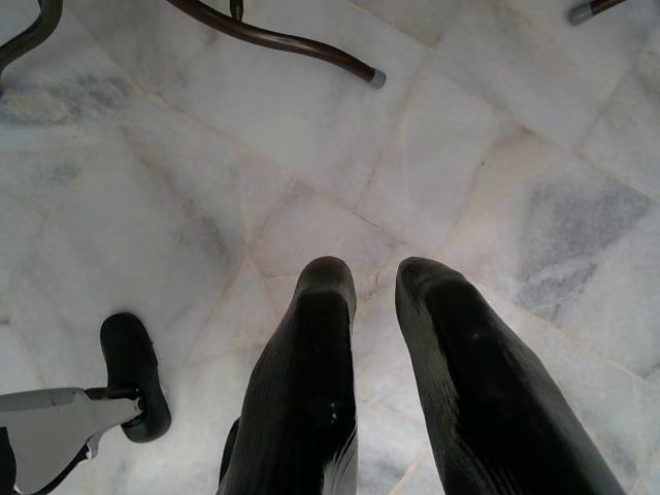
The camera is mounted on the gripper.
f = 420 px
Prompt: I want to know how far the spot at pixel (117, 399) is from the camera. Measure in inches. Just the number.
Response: 21.1

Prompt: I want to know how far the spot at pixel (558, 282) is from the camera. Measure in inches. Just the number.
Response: 25.7

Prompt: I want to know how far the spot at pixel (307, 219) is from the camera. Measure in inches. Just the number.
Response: 26.0

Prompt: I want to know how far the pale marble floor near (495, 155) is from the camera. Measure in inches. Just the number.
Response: 26.3

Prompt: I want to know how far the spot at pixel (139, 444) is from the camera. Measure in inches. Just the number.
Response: 25.2

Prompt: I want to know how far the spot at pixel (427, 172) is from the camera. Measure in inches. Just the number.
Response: 26.2

